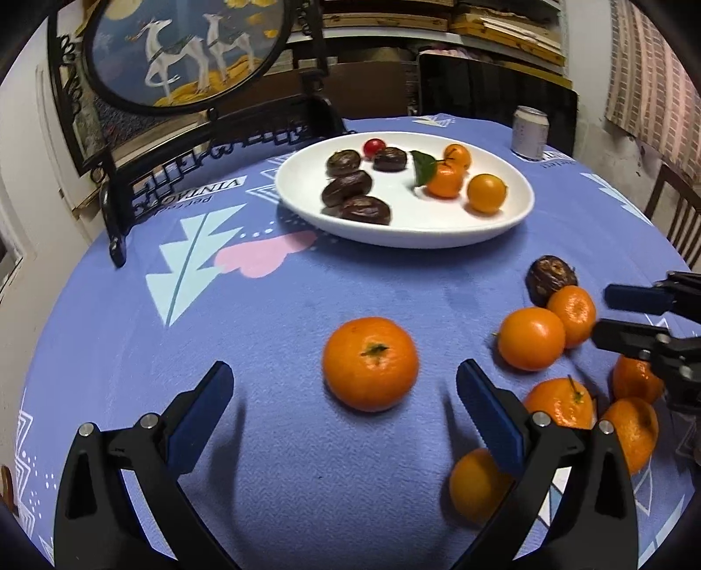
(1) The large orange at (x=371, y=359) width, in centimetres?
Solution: About 4.1 cm
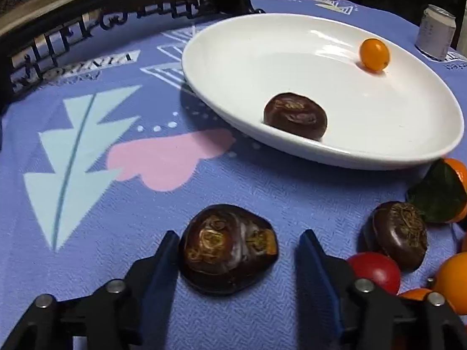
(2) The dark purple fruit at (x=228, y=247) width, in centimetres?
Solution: About 4.3 cm
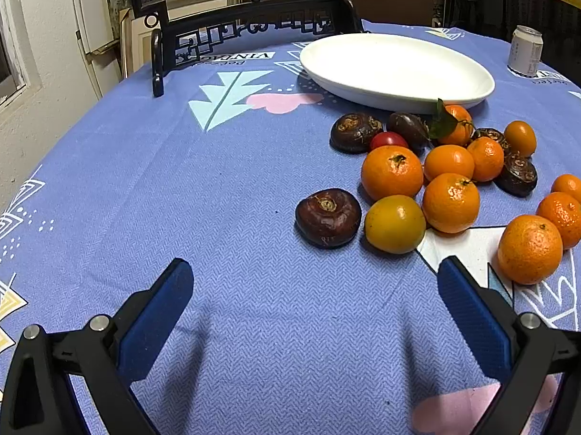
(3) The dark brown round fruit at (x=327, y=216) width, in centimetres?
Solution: About 4.1 cm
